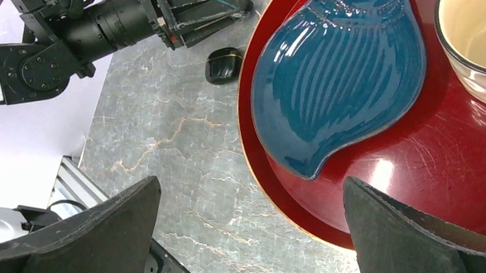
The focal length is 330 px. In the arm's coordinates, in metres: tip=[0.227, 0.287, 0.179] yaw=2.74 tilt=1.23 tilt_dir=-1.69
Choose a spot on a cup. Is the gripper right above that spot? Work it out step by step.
Cup: pixel (478, 7)
Going straight down, the gripper lands at: (373, 202)
Gap right in the picture ≈ 0.098 m
Gap up in the picture ≈ 0.113 m
Picture right, in the arm's axes = (cos(yaw), sin(yaw)) = (cos(2.74), sin(2.74)) = (-0.920, 0.391)
Picture up, in the arm's axes = (-sin(yaw), cos(yaw)) = (-0.391, -0.920)
Move = gap right · picture right + gap up · picture up = 0.098 · (-0.920, 0.391) + 0.113 · (-0.391, -0.920) = (-0.134, -0.066) m
New position = tip + move = (0.227, 0.287) + (-0.134, -0.066) = (0.093, 0.221) m
Distance to move = √((-0.134)² + (-0.066)²) = 0.149 m
Lined up (within 0.02 m)? 0.149 ≥ 0.02, so no
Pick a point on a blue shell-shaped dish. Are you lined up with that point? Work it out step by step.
Blue shell-shaped dish: pixel (340, 72)
Going straight down, the gripper lands at: (373, 202)
Gap right in the picture ≈ -0.007 m
Gap up in the picture ≈ 0.112 m
Picture right, in the arm's axes = (cos(yaw), sin(yaw)) = (cos(2.74), sin(2.74)) = (-0.920, 0.391)
Picture up, in the arm's axes = (-sin(yaw), cos(yaw)) = (-0.391, -0.920)
Move = gap right · picture right + gap up · picture up = -0.007 · (-0.920, 0.391) + 0.112 · (-0.391, -0.920) = (-0.037, -0.106) m
New position = tip + move = (0.227, 0.287) + (-0.037, -0.106) = (0.190, 0.181) m
Distance to move = √((-0.037)² + (-0.106)²) = 0.112 m
Lined up (within 0.02 m)? 0.112 ≥ 0.02, so no
